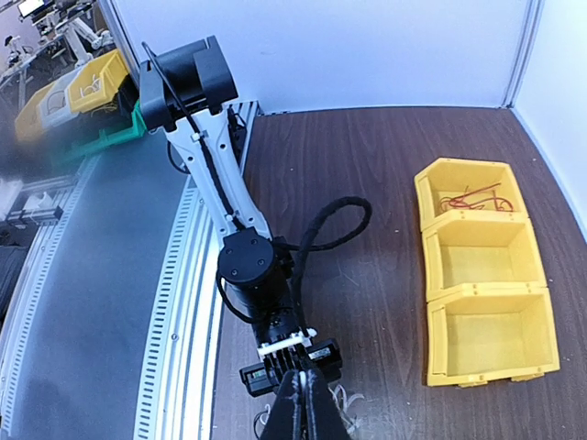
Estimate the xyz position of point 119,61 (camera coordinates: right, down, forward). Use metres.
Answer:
(-0.455, -0.399, 0.636)

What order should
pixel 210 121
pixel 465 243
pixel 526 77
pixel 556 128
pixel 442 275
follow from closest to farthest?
pixel 210 121, pixel 442 275, pixel 465 243, pixel 556 128, pixel 526 77

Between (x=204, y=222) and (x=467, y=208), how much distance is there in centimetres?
49.6

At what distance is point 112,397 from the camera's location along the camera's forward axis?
0.390 m

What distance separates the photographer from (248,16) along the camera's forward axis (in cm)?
59.3

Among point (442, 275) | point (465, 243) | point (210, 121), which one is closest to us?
point (210, 121)

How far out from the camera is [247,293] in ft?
0.926

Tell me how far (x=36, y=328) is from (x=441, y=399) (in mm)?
766

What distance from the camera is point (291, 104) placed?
0.800 metres

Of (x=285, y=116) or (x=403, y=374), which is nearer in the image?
(x=403, y=374)

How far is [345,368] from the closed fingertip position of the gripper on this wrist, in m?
0.350

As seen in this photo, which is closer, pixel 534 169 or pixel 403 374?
pixel 403 374

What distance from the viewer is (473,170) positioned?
0.494m

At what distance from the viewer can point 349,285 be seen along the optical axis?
47.3cm

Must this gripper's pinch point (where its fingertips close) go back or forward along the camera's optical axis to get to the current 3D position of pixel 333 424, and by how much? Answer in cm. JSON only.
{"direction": "back", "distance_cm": 3.1}

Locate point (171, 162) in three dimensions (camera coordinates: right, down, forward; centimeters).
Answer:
(-29.6, -13.1, 68.3)

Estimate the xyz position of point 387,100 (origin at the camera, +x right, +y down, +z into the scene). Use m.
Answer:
(0.239, -0.315, 0.770)

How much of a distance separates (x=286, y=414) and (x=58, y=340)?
638mm

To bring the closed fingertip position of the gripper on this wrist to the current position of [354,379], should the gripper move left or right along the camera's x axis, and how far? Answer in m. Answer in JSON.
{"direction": "right", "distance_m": 0.076}

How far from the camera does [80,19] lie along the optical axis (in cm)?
63.0

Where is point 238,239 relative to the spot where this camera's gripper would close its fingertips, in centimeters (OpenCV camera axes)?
(-6.1, -3.4, 21.0)

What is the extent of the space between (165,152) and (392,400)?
2.335 feet

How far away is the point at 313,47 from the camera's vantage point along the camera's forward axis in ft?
2.167

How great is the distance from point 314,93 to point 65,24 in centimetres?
76.8

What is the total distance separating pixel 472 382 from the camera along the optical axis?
29.7 cm

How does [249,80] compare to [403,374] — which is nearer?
[403,374]

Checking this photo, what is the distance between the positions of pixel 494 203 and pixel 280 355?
50.0 cm
